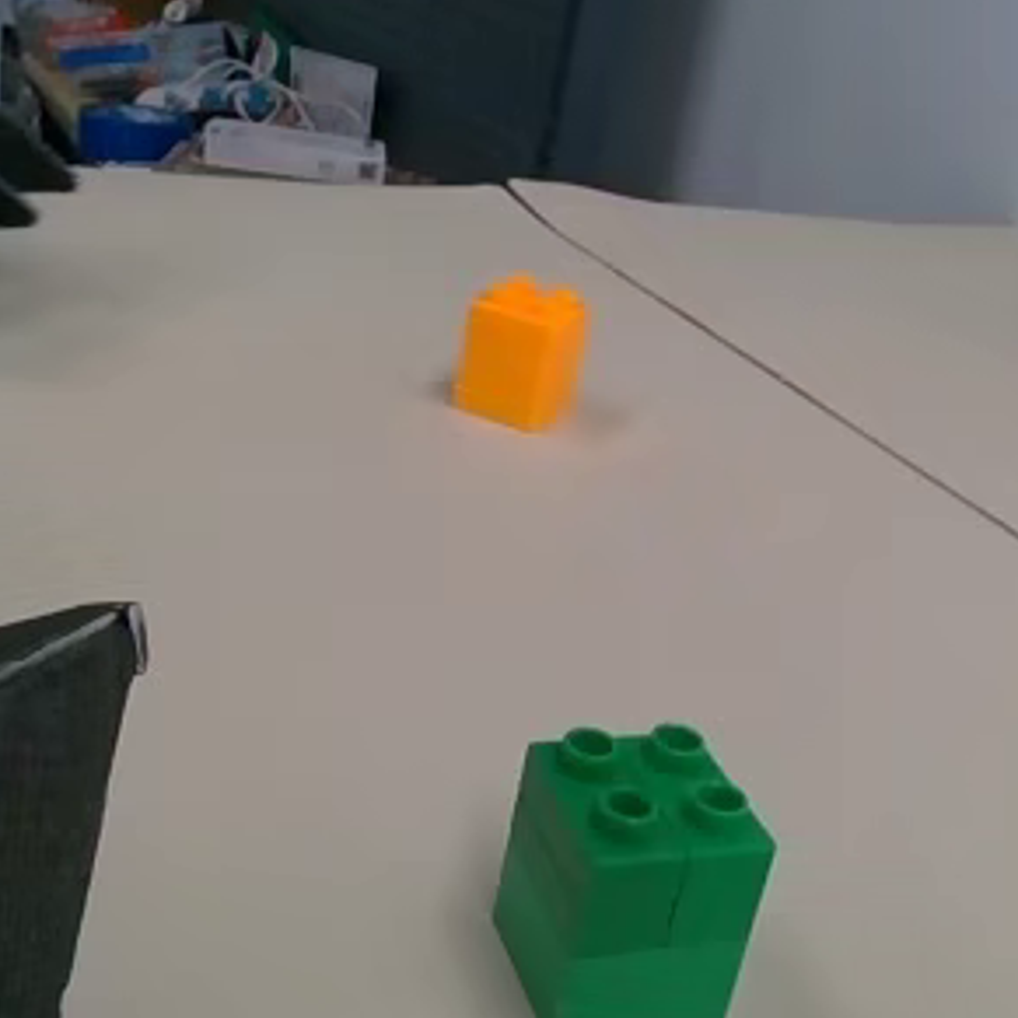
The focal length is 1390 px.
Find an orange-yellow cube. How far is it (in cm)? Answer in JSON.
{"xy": [529, 330], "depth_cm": 43.0}
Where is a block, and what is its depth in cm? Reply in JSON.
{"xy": [638, 862], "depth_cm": 19.9}
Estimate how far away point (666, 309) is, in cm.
59.7
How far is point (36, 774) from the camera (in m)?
0.08
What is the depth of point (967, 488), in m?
0.46
